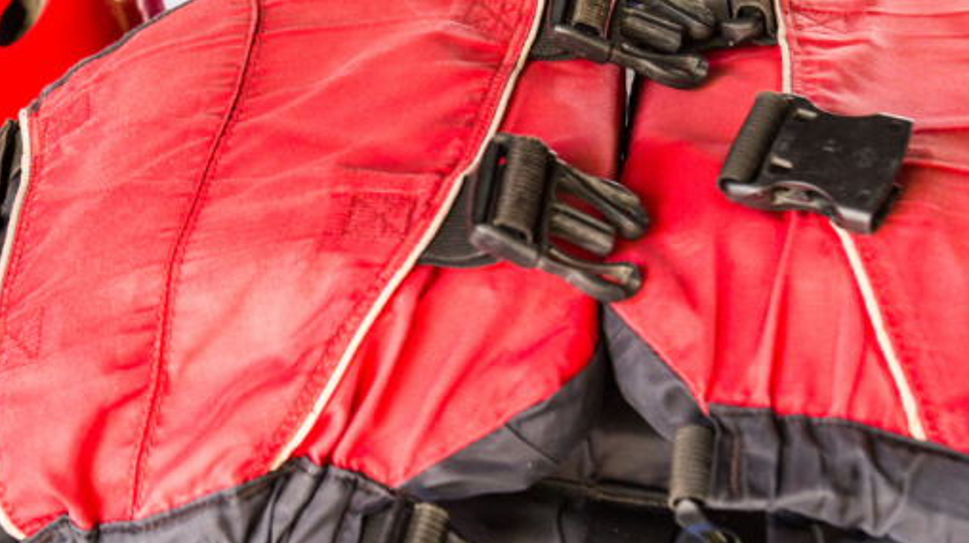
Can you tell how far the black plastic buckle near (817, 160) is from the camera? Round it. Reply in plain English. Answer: The black plastic buckle near (817, 160) lies at roughly 22 inches from the camera.
